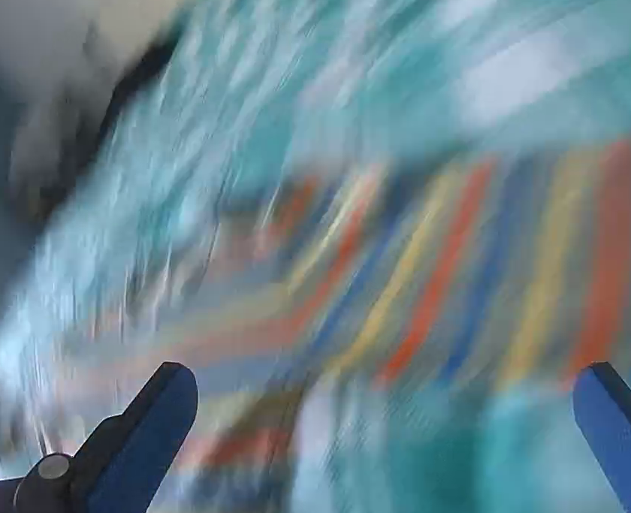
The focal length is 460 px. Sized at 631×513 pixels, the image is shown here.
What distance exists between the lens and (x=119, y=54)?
172.8cm

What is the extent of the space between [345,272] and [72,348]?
44.0cm

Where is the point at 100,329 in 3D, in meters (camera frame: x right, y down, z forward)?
(-0.256, 0.087, 0.498)

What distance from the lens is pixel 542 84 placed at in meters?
0.234

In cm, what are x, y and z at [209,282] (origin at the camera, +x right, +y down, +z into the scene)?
(-8.7, 2.2, 37.0)

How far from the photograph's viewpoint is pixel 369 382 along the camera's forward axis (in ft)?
0.698

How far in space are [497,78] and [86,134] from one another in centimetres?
241.9

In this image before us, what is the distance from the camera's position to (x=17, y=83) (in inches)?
84.06

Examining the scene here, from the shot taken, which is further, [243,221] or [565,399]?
[243,221]

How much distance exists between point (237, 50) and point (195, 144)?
1.647ft

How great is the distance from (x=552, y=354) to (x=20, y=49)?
2751mm

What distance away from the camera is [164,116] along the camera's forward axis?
3.864ft

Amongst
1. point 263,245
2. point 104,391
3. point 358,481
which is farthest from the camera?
point 104,391

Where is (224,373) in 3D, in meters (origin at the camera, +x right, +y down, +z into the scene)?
(-0.060, 0.076, 0.291)

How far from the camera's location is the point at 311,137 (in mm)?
407

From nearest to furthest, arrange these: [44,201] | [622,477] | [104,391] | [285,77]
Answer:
[622,477] → [104,391] → [285,77] → [44,201]

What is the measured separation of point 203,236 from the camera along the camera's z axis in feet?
1.394

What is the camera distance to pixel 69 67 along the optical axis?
79.20 inches

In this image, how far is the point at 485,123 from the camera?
0.254 m

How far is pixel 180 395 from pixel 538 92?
0.246 meters

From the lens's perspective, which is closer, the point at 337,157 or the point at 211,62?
the point at 337,157

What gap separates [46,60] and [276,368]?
2.494 m

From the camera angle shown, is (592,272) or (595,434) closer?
(595,434)
